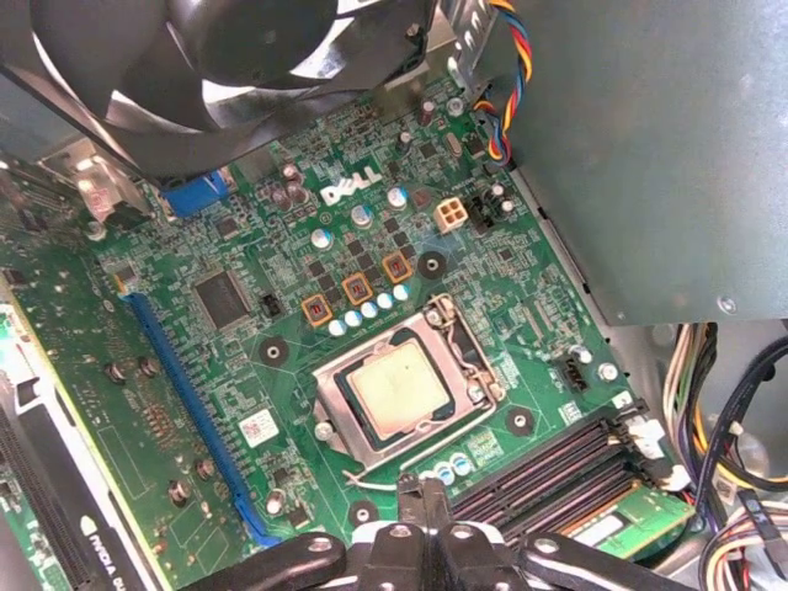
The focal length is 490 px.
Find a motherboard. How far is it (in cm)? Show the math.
Location: (367, 317)
Edge pixels: (92, 445), (583, 303)
Apparent size = √((583 − 92)² + (445 − 303)²) = 511 px
Physical size ≈ 18.7 cm
Distance from the camera = focal length × physical size / apparent size = 490 × 18.7 / 511 = 17.9 cm
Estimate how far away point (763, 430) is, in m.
0.225
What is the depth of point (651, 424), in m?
0.193
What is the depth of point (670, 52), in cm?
12.0
